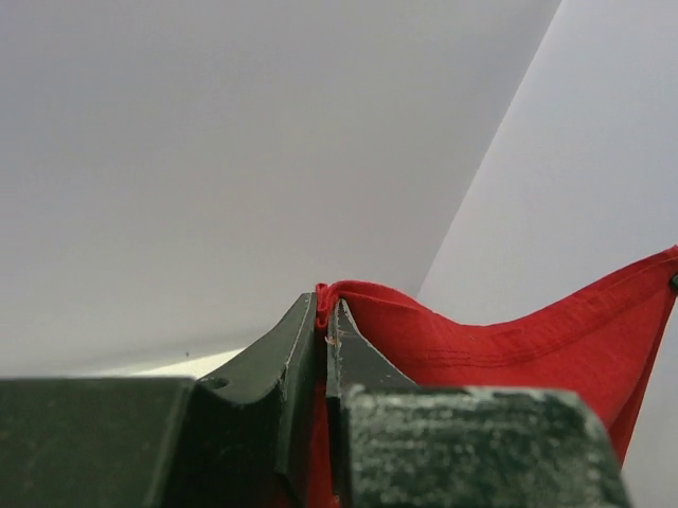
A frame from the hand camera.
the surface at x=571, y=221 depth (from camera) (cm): 85.3
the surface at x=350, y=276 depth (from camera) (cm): 102.8
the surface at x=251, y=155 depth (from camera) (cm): 67.5
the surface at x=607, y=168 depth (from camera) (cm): 79.0
